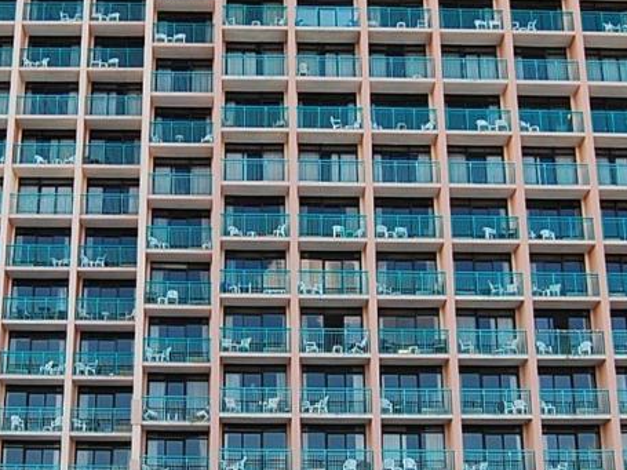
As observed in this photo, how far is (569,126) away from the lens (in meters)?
57.0

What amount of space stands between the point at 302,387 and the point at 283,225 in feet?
24.5

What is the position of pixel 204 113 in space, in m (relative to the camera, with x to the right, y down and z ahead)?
(-5.22, -5.79, 58.11)

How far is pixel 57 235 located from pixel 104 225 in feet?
7.40

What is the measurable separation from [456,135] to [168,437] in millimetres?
19015

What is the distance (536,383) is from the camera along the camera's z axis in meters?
52.4

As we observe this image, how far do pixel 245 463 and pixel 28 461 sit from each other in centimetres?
999

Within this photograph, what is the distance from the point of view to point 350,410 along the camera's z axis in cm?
5229

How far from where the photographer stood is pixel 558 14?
59.1 meters

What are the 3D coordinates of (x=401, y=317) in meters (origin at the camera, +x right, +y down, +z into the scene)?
(3.95, 3.73, 54.91)

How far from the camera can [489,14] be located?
58.8 metres

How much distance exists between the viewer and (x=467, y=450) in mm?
52334

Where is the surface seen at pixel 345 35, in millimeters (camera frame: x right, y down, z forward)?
(1449, -9354, 57666)

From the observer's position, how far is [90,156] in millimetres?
56394

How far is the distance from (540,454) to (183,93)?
897 inches

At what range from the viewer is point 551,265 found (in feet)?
184

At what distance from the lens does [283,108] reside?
186 feet

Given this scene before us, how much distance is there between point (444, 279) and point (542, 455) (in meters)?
8.64
